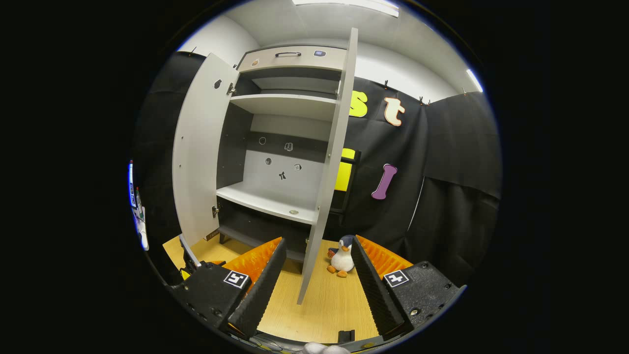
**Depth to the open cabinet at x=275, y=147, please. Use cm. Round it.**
The open cabinet at x=275, y=147 sits about 79cm away.

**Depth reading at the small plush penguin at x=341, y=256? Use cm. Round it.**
I'd estimate 65cm.

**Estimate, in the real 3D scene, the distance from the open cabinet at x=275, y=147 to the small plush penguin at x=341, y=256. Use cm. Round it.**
Around 70cm.

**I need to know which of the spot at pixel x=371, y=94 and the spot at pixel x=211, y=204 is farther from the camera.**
The spot at pixel x=371, y=94 lies farther out.

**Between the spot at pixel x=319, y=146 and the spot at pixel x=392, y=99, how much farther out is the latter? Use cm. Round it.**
15cm more distance.

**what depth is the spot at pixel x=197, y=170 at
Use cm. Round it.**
I'd estimate 48cm.

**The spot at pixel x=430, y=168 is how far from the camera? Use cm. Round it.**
Close to 100cm.

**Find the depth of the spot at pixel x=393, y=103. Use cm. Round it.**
Somewhere near 92cm.

